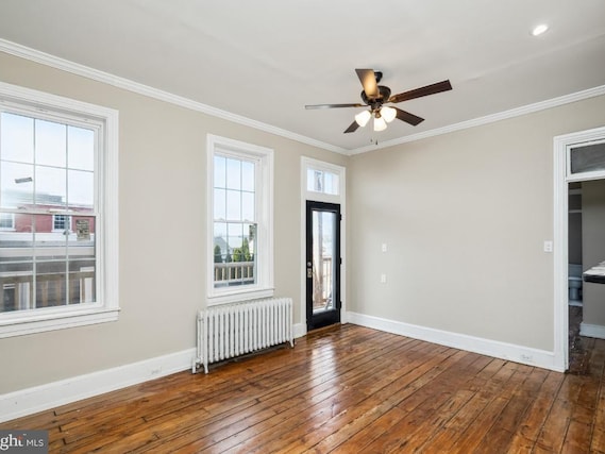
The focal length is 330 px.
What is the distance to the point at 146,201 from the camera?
337 cm

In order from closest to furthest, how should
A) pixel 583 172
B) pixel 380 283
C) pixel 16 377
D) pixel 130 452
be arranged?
pixel 130 452
pixel 16 377
pixel 583 172
pixel 380 283

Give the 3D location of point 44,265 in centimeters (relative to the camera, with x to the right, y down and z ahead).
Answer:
(-224, 33, 293)

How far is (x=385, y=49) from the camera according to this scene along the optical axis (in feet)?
8.44

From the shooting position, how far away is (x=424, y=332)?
4.48m

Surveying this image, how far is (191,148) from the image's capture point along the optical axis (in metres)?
3.70

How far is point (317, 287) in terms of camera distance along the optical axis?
518 cm

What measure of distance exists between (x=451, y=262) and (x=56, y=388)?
4374mm

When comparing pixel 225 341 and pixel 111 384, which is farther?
pixel 225 341

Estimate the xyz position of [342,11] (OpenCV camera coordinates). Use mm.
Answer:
(272, -1437, 2165)

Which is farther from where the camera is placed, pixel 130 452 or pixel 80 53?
pixel 80 53

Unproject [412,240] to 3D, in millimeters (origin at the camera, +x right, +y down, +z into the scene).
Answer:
(1592, 201, 4672)

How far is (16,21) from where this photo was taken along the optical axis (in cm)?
236

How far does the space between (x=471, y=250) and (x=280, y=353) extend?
2748 mm

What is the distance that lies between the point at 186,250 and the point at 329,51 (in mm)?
2462

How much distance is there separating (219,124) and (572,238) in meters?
7.56

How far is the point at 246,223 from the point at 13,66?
102 inches

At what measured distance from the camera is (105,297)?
3132 mm

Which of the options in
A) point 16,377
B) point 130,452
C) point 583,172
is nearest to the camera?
point 130,452

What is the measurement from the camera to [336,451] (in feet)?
7.18

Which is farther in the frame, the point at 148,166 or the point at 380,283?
the point at 380,283

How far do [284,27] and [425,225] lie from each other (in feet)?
10.5

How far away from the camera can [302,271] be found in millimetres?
4800
